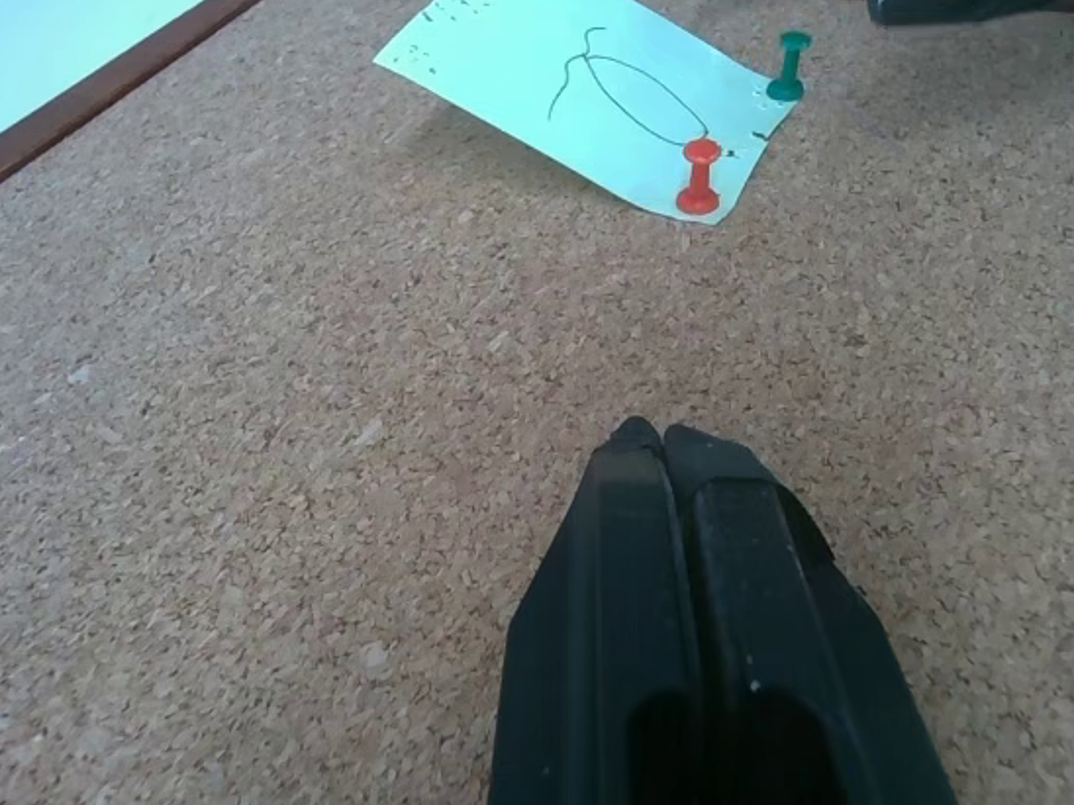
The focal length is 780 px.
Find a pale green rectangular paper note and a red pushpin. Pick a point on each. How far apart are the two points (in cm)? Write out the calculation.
Pale green rectangular paper note: pixel (532, 47), depth ≈ 15.7 cm
Red pushpin: pixel (698, 200), depth ≈ 14.3 cm
Offset in the image plane ≈ 4.7 cm
Depth offset = 15.7 - 14.3 = 1.4 cm
Distance = sqrt(offset in the image plane^2 + depth offset^2) = sqrt(4.7^2 + 1.4^2) = 4.9 cm
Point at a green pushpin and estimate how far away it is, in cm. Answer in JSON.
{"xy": [784, 89], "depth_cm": 16.1}
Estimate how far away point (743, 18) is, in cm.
18.8
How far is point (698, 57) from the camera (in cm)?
16.8
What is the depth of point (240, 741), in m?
0.091
